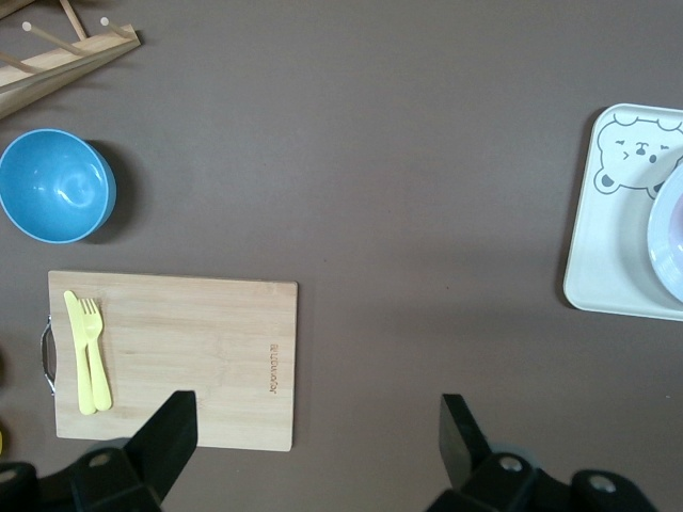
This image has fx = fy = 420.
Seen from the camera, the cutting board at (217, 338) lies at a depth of 55.4 cm.
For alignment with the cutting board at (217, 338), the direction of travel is left.
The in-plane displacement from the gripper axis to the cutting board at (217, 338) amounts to 16.2 cm left and 7.7 cm down.
